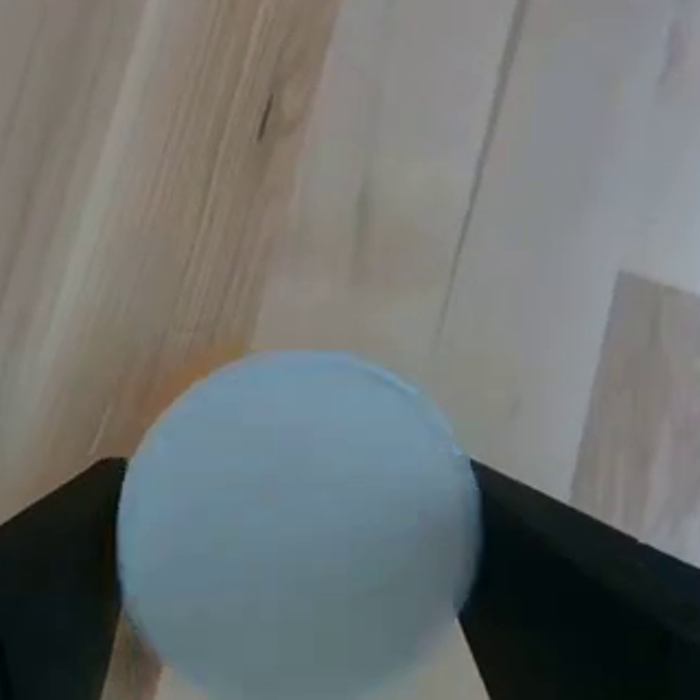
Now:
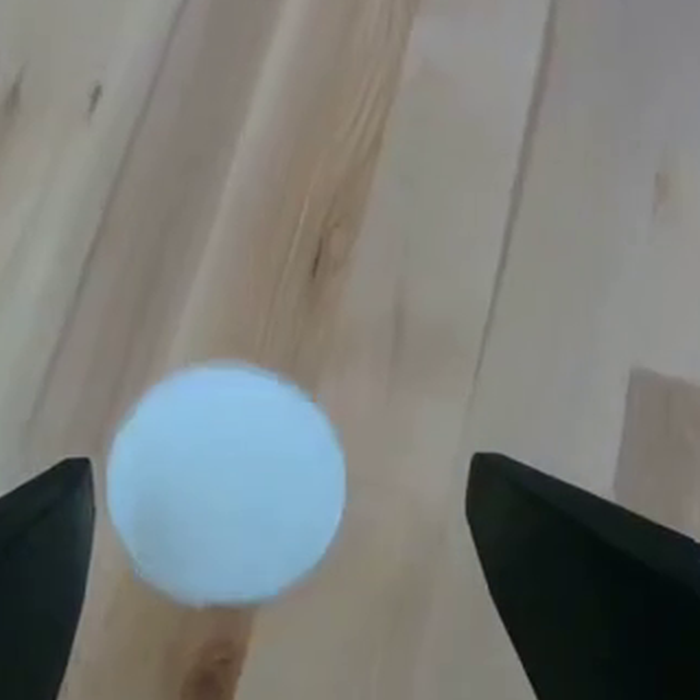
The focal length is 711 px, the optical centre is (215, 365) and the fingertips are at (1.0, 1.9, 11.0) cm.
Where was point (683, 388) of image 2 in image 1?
[670, 293]
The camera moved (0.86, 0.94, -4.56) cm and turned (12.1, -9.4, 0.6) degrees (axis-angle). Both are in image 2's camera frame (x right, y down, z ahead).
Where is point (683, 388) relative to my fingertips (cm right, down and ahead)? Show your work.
In image 1: (670, 293)
Lens distortion: small
Corrected for the turn = (670, 293) rotated by (-12.1, 9.4, -0.6) degrees = (856, 438)
Shift in x = 856 − 683 = 173 px
Pixels from centre = 856 − 215 = 641 px
Depth = (focal length × move right − pixels from centre × move ahead) ÷ shift = (711 × 0.86 − 641 × (-4.56)) ÷ 173 = (611.46 − (-2922.96)) ÷ 173 = 3534.42 ÷ 173 = 20.4 cm
Right of the camera ≈ 13.6 cm
Down from the camera ≈ 0.7 cm
Offset = (right, down, depth) − fingertips = (13.6, 0.7, 20.4) − (1.0, 1.9, 11.0) = (12.6, -1.2, 9.4) cm
Would closing now pinch that exact spot? no
